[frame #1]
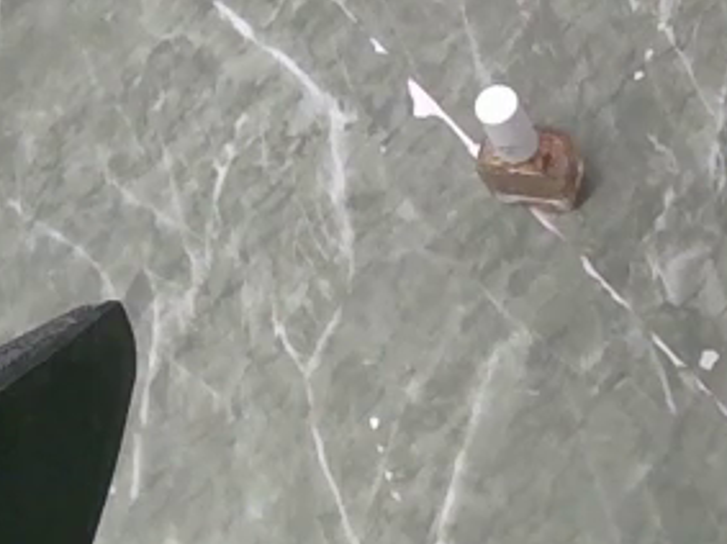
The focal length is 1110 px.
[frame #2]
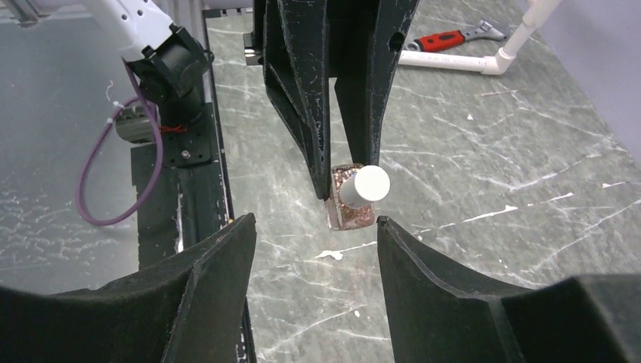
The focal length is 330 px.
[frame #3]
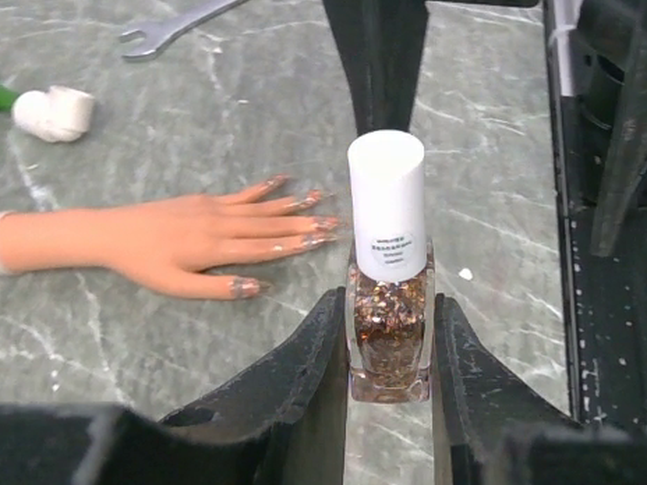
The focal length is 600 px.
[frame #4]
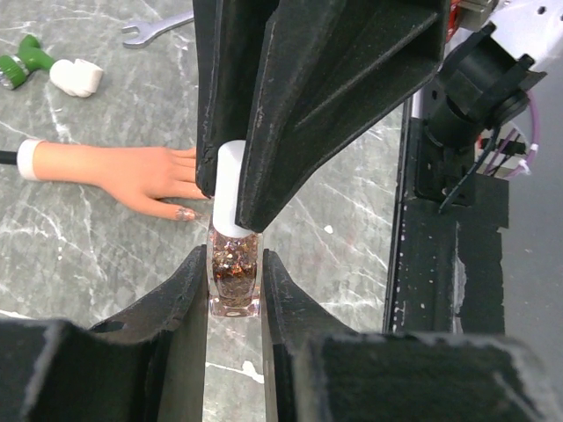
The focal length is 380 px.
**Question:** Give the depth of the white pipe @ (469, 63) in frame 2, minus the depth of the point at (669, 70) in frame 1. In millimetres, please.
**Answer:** 189mm.

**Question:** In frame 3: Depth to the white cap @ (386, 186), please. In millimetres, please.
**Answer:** 117mm.

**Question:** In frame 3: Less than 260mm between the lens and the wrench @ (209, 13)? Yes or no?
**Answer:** No.

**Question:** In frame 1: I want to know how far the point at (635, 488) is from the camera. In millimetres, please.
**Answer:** 388mm.

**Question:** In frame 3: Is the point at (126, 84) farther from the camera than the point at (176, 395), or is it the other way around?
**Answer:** The point at (126, 84).

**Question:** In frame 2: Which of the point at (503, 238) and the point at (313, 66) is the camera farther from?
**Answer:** The point at (503, 238).

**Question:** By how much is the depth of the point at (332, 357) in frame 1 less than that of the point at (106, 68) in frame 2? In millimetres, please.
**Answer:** 110mm.

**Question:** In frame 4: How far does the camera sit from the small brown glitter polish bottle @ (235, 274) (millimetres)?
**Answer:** 133mm.

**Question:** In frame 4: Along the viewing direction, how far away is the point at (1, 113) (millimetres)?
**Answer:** 474mm.

